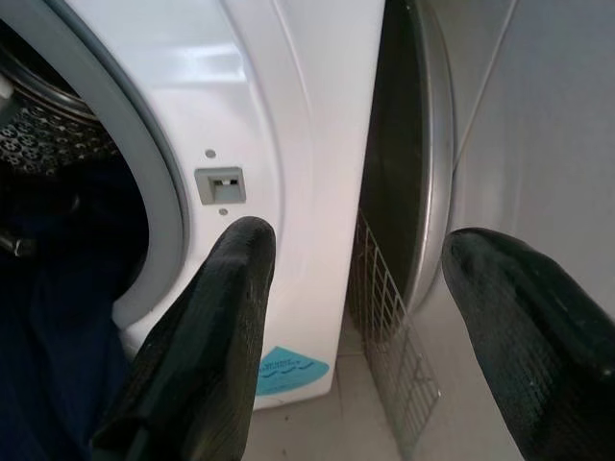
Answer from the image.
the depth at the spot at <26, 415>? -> 0.282 m
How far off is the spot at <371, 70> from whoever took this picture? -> 0.188 m
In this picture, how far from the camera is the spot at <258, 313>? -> 0.078 m
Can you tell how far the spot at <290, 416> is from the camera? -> 0.573 m
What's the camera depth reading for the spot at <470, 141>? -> 0.313 m
